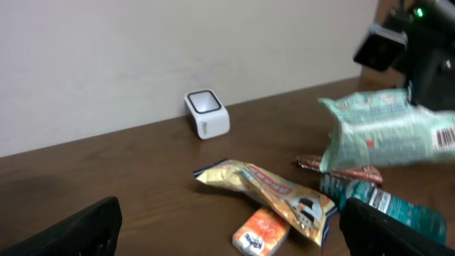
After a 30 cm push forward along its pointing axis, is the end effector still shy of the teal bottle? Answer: no
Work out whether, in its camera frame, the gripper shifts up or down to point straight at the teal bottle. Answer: It has to go down to point at the teal bottle.
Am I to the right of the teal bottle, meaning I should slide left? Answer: no
